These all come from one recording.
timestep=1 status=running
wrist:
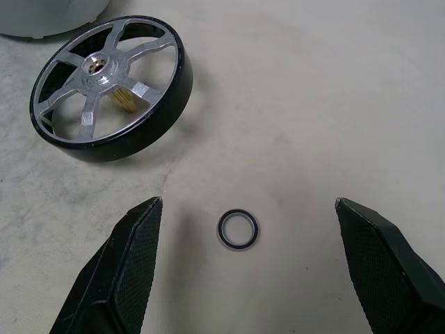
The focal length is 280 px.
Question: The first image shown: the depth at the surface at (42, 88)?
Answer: It's 5.2 in away.

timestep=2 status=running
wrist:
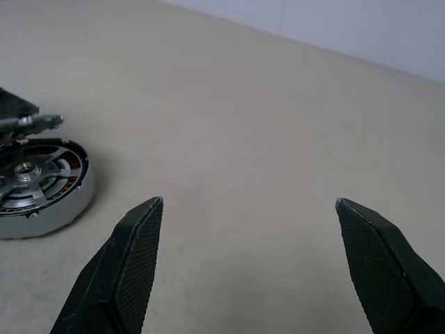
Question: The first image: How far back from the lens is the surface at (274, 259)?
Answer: About 4.6 in.

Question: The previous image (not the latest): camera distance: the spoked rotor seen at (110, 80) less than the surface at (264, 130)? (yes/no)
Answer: Yes.

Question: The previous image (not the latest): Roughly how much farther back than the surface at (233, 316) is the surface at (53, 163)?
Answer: About 1.3 in.

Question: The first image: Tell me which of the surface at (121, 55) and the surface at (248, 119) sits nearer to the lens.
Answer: Pretty sure it's the surface at (121, 55).

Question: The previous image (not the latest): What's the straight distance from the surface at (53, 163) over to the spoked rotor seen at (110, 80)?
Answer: ~2.2 in

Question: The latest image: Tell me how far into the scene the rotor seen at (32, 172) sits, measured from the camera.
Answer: Looks like 7.5 in.

